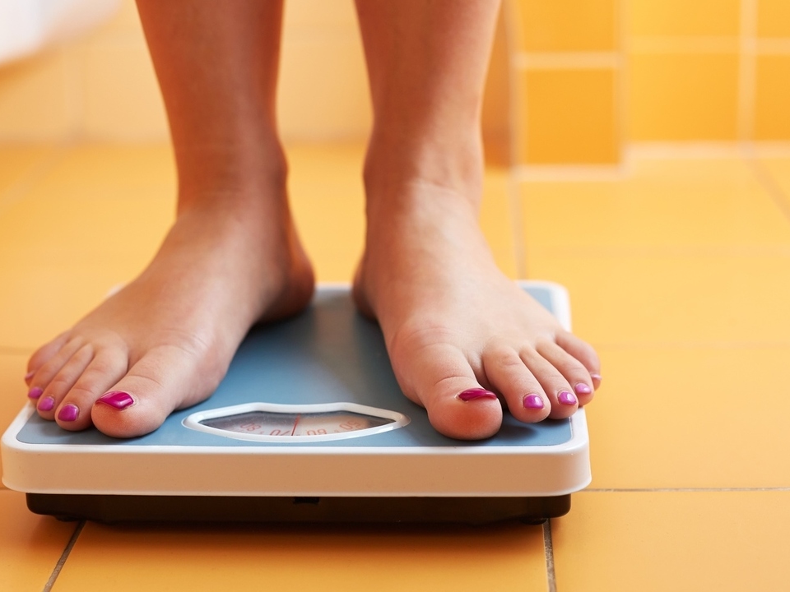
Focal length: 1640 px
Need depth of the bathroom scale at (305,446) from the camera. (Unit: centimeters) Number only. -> 72.4
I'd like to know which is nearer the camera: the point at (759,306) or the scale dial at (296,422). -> scale dial at (296,422)
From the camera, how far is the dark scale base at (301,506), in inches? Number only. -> 29.1
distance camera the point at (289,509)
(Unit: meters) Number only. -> 0.740
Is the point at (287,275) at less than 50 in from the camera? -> Yes.
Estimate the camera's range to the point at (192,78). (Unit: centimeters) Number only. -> 85.7
